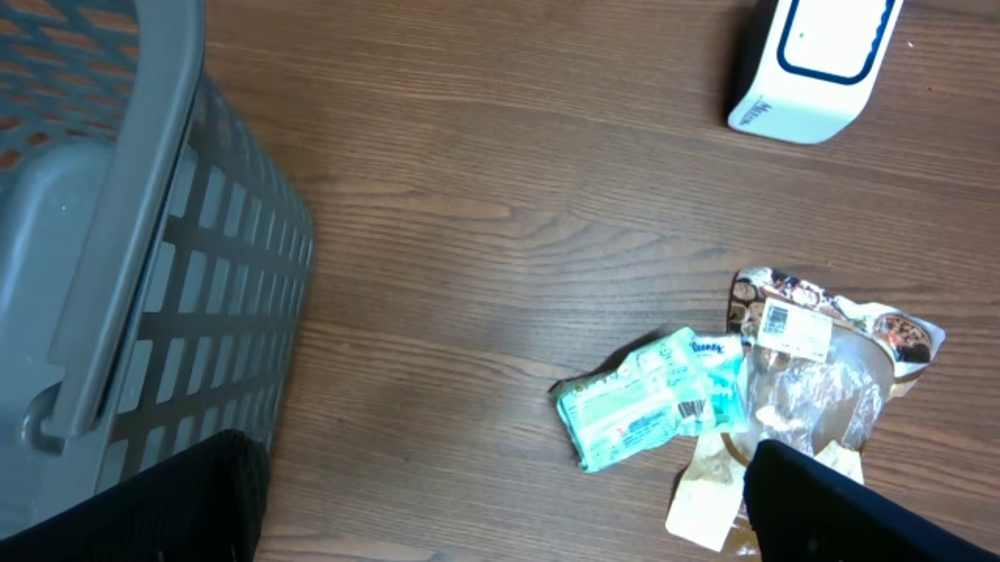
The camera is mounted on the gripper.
(1) What is the lateral distance, with direction, from the gripper tips to the grey basket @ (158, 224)? In centimetres, please.
Solution: 10.6 left
(2) What's the lateral misalignment of the white barcode scanner relative to the jaws? In centimetres, please.
Solution: 23.5 right
(3) Robot self-check: advance 10 cm in gripper direction; still short of the grey basket? (yes/no)
Solution: No
(4) I'm the arm. In my wrist camera, how far is the white barcode scanner above or below where I'm pointing? In centimetres, please.
Solution: 7.0 up
(5) Robot self-check: advance 51 cm in gripper direction; still short of the white barcode scanner? (yes/no)
Solution: No
